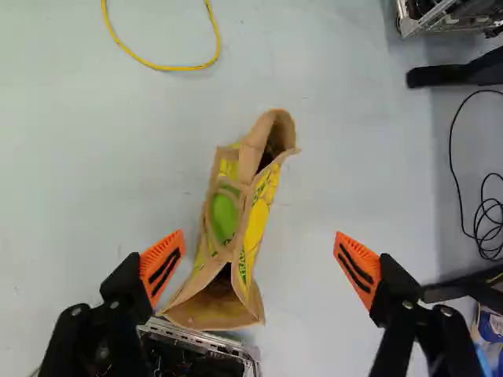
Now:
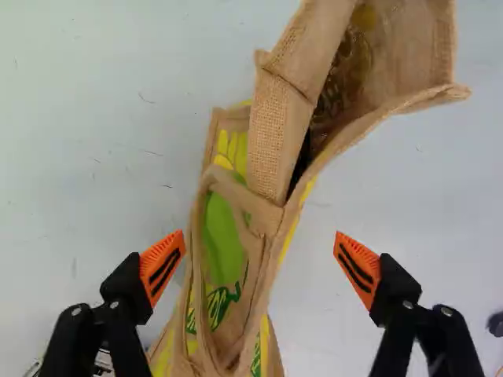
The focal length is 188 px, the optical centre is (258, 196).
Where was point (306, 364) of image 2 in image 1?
[282, 324]
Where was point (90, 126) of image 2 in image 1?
[142, 156]
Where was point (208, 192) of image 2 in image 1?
[214, 194]
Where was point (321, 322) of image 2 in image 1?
[290, 288]
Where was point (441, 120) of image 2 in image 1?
[352, 151]
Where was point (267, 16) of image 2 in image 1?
[247, 98]
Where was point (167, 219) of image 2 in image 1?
[186, 214]
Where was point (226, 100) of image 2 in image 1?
[225, 142]
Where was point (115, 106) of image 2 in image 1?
[159, 145]
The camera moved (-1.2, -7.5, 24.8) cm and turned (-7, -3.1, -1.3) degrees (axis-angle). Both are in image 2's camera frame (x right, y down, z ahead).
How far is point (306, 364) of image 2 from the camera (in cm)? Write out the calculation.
Same point in image 1: (282, 324)
Lens distortion: small
With the camera's turn undone = (282, 324) rotated by (7, 3.1, 1.3) degrees = (288, 294)
Disparity in y = 294 − 364 = -70 px
Pixels from centre = 294 − 196 = 98 px
Depth = (focal length × move down − pixels from centre × move ahead) / disparity = (188 × (-7.5) − 98 × 24.8) / (-70) = (-1410 − 2430.4) / (-70) = -3840.4 / (-70) = 54.9 cm
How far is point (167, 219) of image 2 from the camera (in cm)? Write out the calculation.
Same point in image 1: (186, 214)
Lens distortion: small
With the camera's turn undone = (186, 214) rotated by (7, 3.1, 1.3) degrees = (198, 189)
Disparity in x = 198 − 167 = 31 px
Pixels from centre = 198 − 258 = -60 px
Depth = (focal length × move right − pixels from centre × move ahead) / disparity = (188 × (-1.2) − (-60) × 24.8) / 31 = (-225.6 − (-1488)) / 31 = 1262.4 / 31 = 40.7 cm
